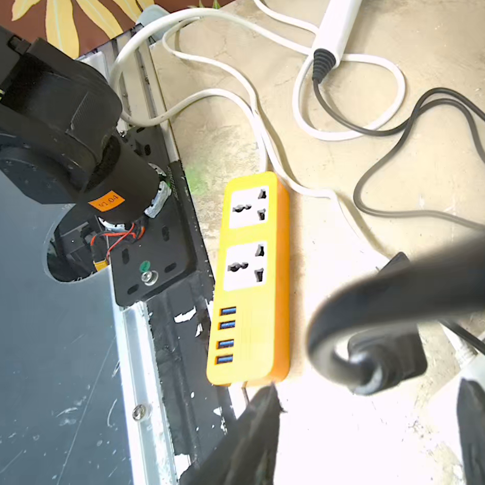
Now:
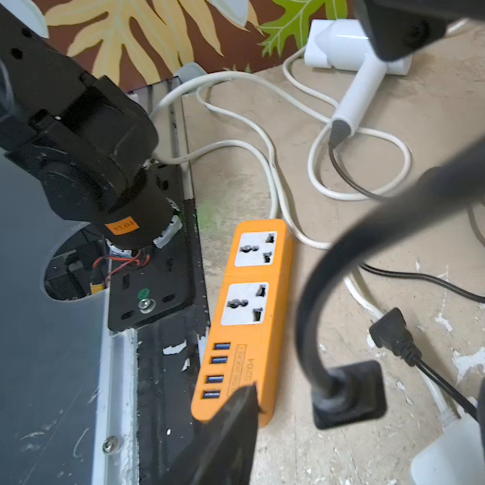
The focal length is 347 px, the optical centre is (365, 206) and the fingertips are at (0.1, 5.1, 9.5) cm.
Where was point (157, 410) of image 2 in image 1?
[178, 376]
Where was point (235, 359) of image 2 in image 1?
[243, 323]
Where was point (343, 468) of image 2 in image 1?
[363, 410]
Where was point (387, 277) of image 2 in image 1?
[390, 218]
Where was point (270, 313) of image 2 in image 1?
[272, 272]
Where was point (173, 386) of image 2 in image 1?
[190, 352]
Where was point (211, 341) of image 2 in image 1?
[217, 307]
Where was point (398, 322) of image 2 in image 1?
[404, 267]
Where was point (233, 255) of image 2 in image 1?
[226, 216]
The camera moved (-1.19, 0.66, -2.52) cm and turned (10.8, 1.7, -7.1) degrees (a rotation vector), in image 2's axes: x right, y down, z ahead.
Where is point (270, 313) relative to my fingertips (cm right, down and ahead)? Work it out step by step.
In image 1: (272, 272)
Lens distortion: small
Corrected for the turn = (272, 272) rotated by (-10.8, -1.7, 7.1) degrees = (243, 330)
Parallax in x = 243 − 270 = -27 px
Pixels from centre = 243 − 365 = -122 px
Depth = (focal length × move right − pixels from centre × move ahead) / parallax = (347 × (-1.19) − (-122) × (-2.52)) / (-27) = (-412.93 − 307.44) / (-27) = -720.37 / (-27) = 26.7 cm
Right of the camera ≈ -7.3 cm
Down from the camera ≈ 7.6 cm
From the fingertips = (right, down, depth) − fingertips = (-7.3, 7.6, 26.7) − (0.1, 5.1, 9.5) = (-7.4, 2.5, 17.2) cm
Between the fingers? no
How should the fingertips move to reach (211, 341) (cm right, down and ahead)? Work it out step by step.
In image 1: (217, 307)
Lens distortion: small
Corrected for the turn = (217, 307) rotated by (-10.8, -1.7, 7.1) degrees = (177, 363)
Parallax in x = 177 − 211 = -34 px
Pixels from centre = 177 − 365 = -188 px
Depth = (focal length × move right − pixels from centre × move ahead) / parallax = (347 × (-1.19) − (-188) × (-2.52)) / (-34) = (-412.93 − 473.76) / (-34) = -886.69 / (-34) = 26.1 cm
Right of the camera ≈ -11.6 cm
Down from the camera ≈ 9.5 cm
From the fingertips = (right, down, depth) − fingertips = (-11.6, 9.5, 26.1) − (0.1, 5.1, 9.5) = (-11.7, 4.4, 16.6) cm
Between the fingers? no
